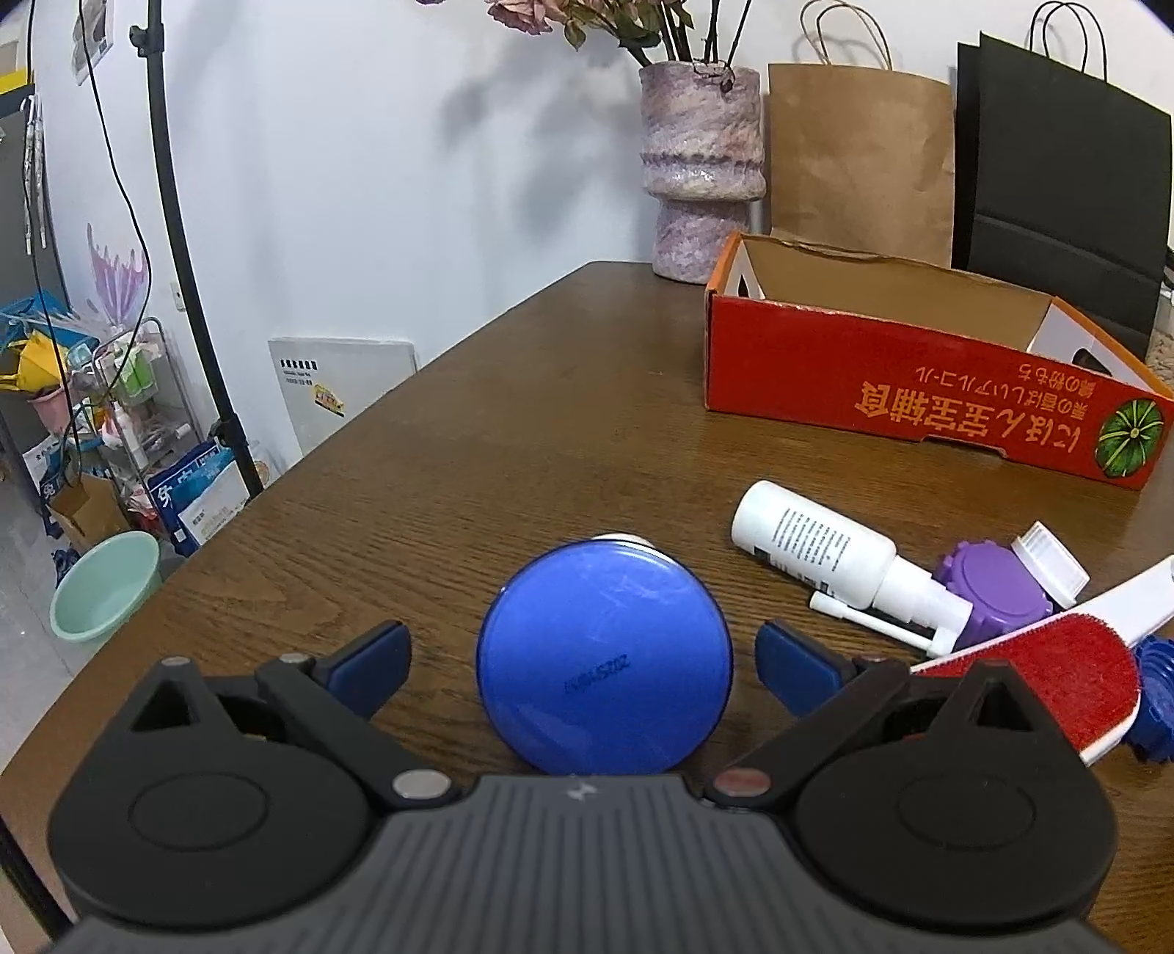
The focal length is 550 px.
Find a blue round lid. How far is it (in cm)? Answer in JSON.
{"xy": [605, 654], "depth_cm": 12.7}
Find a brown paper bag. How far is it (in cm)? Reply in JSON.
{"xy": [862, 144], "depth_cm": 42.2}
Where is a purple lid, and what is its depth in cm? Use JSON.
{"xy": [984, 574], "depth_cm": 16.6}
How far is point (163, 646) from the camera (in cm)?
17.8
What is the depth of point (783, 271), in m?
0.443
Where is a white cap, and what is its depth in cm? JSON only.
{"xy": [910, 594], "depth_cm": 16.1}
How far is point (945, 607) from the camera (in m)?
0.155
